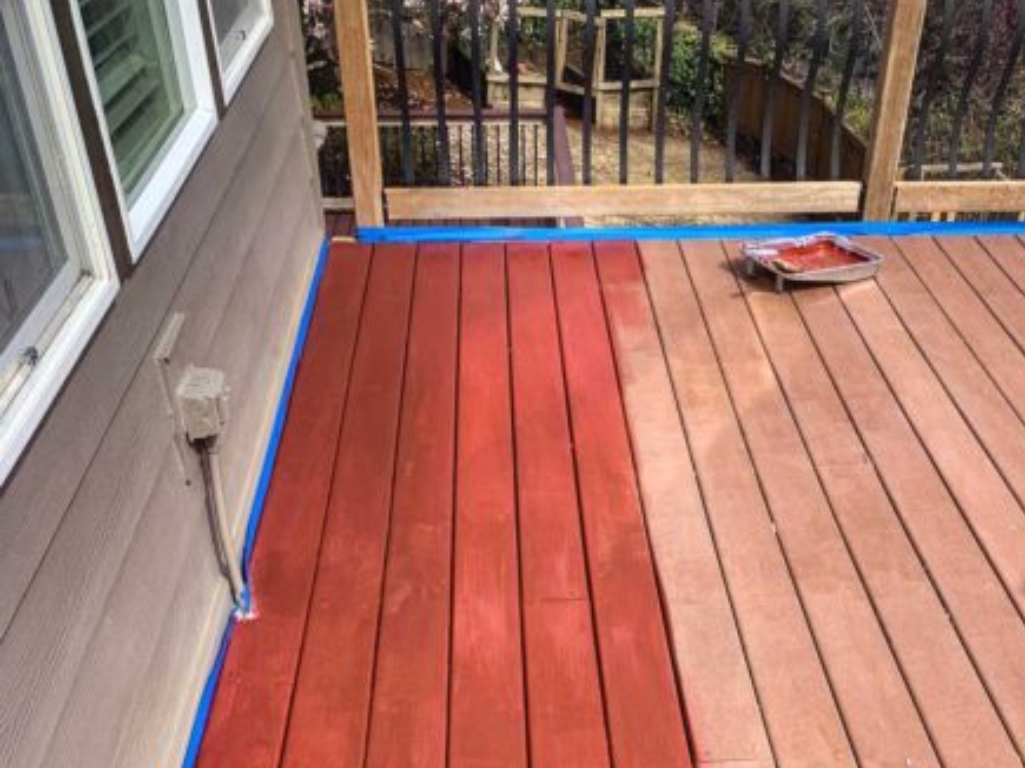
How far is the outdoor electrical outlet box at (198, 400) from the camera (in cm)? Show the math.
Endpoints: (198, 366), (198, 443)
True span: about 14.2 cm
Apparent span = 443 - 366 = 77 px
Focal length: about 1100 px
Distance from the camera = focal length * true span / apparent span = 1100 * 14.2 / 77 = 202.9 cm
